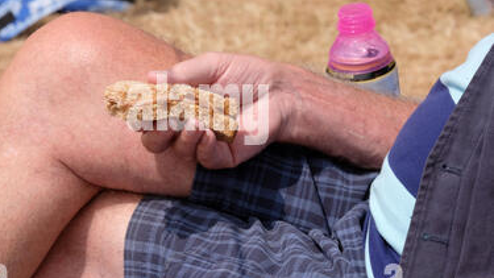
Q1. How much distance separates the camera from the plaid shorts near (253, 233)? Round it.
A1. 96 centimetres

Q2. Measure the pink bottle cap near (355, 19) to the plaid shorts near (253, 233), straight line. Round it.
A2. 32 centimetres

Q3. Which of the pink bottle cap near (355, 19) and point (268, 224) is at the greater distance from the camera?
A3. The pink bottle cap near (355, 19)

Q4. Could you estimate how far the water bottle near (362, 53) is from the camera? Round it.
A4. 114 centimetres

Q5. From where this photo was taken, how far away is point (91, 276)? Round it.
A5. 100 centimetres

Q6. Range to point (420, 57)? Round it.
A6. 144 centimetres

Q7. Could you check if point (20, 120) is closer to the camera than 200 centimetres? Reply YES or NO.
A7. YES

Q8. Measure how far the water bottle near (362, 53) and point (268, 224) are from each other. Round it.
A8. 26 centimetres

